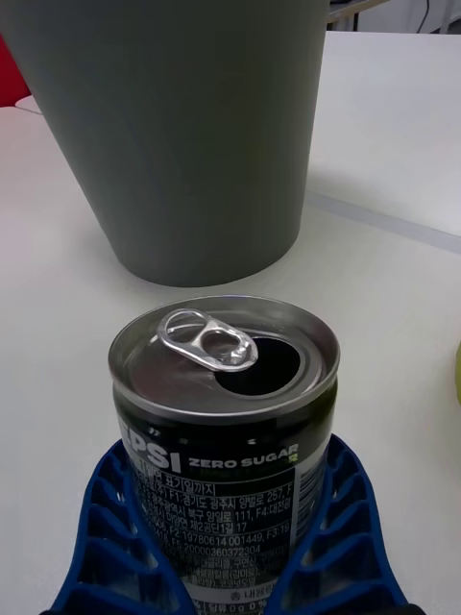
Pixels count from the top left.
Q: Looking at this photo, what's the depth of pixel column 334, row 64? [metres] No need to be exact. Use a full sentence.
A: From the lens, pixel column 334, row 64 is about 0.62m away.
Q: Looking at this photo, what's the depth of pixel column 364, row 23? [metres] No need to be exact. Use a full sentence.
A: From the lens, pixel column 364, row 23 is about 2.16m away.
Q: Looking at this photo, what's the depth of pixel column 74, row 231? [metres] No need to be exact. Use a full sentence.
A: From the lens, pixel column 74, row 231 is about 0.34m away.
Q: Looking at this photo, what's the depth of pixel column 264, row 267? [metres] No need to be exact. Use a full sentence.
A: From the lens, pixel column 264, row 267 is about 0.27m away.
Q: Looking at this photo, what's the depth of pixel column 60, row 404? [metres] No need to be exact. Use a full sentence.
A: From the lens, pixel column 60, row 404 is about 0.21m away.
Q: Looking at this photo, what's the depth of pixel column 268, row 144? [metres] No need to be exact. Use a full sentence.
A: From the lens, pixel column 268, row 144 is about 0.21m away.
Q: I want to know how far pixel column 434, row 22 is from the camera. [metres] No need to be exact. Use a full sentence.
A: The range from the camera to pixel column 434, row 22 is 2.12m.
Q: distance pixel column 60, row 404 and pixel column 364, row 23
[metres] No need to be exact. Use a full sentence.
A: Measured in 3D, the distance from pixel column 60, row 404 to pixel column 364, row 23 is 2.75m.
